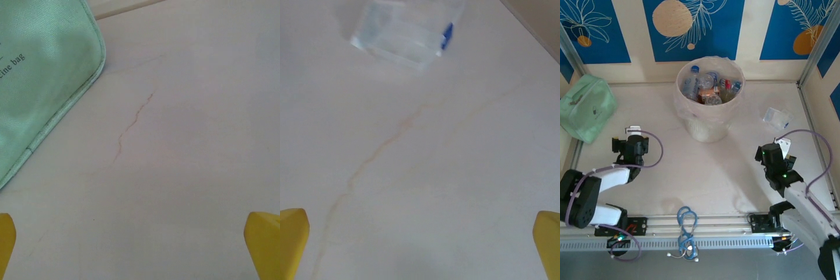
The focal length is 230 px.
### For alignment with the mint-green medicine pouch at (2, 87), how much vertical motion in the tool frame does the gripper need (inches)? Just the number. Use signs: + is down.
-0.8

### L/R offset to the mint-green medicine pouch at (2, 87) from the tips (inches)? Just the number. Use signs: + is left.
+4.9

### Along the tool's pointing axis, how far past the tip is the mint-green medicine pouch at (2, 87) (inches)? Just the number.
6.1

